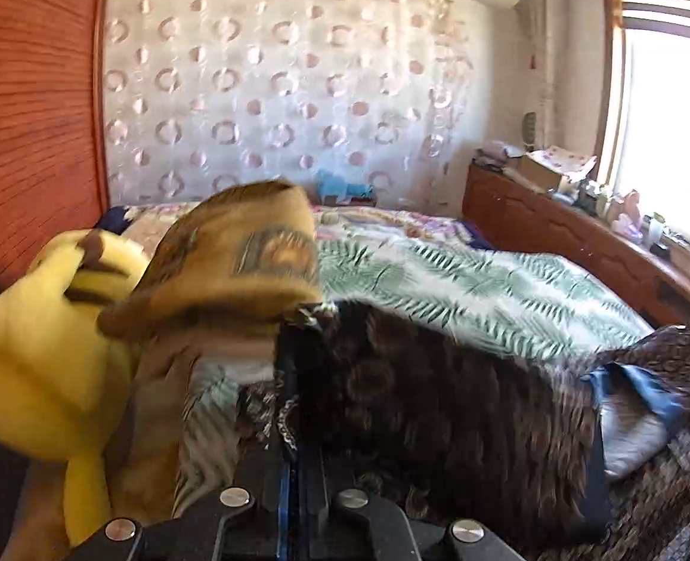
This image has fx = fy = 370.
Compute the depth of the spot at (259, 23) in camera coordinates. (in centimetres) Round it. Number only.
165
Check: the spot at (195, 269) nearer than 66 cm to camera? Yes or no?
Yes.
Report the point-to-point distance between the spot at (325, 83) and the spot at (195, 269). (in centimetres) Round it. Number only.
197
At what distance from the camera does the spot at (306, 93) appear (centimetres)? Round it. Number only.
192
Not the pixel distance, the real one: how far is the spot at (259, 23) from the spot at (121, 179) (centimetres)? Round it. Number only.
122
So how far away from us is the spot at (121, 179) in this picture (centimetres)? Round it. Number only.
184
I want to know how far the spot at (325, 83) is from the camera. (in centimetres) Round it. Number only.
191
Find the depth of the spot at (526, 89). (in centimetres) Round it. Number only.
211
